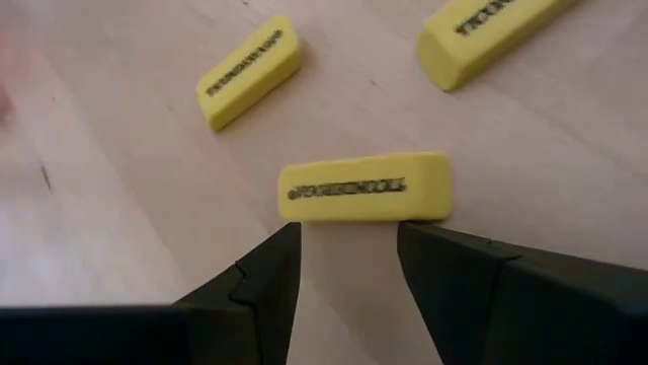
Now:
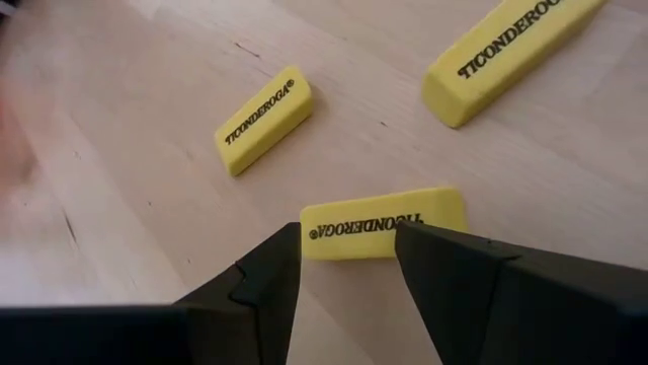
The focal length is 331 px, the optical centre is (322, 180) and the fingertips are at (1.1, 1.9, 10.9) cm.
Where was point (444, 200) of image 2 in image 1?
[430, 166]
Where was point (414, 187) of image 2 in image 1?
[400, 150]
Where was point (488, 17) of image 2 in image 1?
out of view
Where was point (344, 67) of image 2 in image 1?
[336, 20]
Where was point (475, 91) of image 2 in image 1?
[472, 52]
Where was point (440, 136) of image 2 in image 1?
[432, 99]
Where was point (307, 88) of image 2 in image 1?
[295, 40]
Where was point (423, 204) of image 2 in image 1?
[408, 168]
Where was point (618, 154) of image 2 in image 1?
[612, 128]
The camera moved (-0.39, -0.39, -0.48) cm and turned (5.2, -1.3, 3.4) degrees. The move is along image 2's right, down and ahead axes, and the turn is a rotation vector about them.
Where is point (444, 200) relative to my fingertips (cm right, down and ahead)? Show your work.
In image 1: (430, 166)
Lens distortion: small
With the camera's turn undone = (430, 166) rotated by (-5.2, 1.3, -3.4) degrees = (438, 189)
Disparity in y = 189 - 200 = -11 px
Pixels from centre = 189 - 180 = 9 px
Depth = (focal length * move down - pixels from centre * move ahead) / disparity = (331 * (-0.39) - 9 * (-0.48)) / (-11) = (-129.09 - (-4.32)) / (-11) = -124.77 / (-11) = 11.3 cm
Right of the camera = (x - centre x) * depth / focal length = (444 - 322) * 11.3 / 331 = 4.2 cm
Down from the camera = (y - centre y) * depth / focal length = (200 - 180) * 11.3 / 331 = 0.7 cm
From the fingertips = (right, down, depth) - fingertips = (4.2, 0.7, 11.3) - (1.1, 1.9, 10.9) = (3.1, -1.2, 0.4) cm
Between the fingers? maybe
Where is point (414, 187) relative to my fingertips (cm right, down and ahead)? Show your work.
In image 1: (400, 150)
Lens distortion: small, but the point shifts too little to triangulate reliably
Depth: about 11.9 cm
Right of the camera = (x - centre x) * depth / focal length = (414 - 322) * 11.9 / 331 = 3.3 cm
Down from the camera = (y - centre y) * depth / focal length = (187 - 180) * 11.9 / 331 = 0.3 cm
From the fingertips = (right, down, depth) - fingertips = (3.3, 0.3, 11.9) - (1.1, 1.9, 10.9) = (2.2, -1.6, 1.0) cm
Between the fingers? maybe
